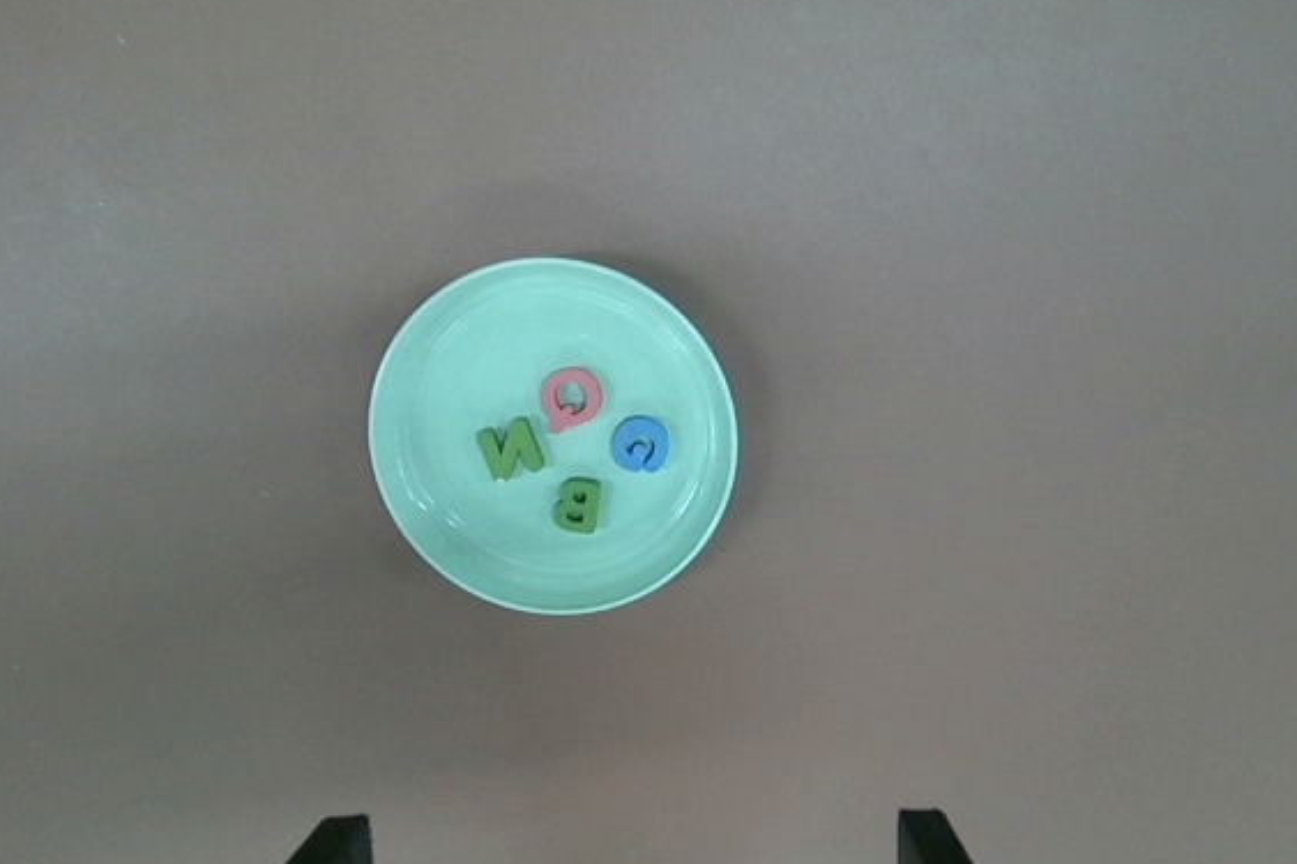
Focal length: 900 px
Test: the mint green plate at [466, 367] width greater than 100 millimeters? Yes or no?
yes

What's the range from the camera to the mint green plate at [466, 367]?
48.8 centimeters, roughly.

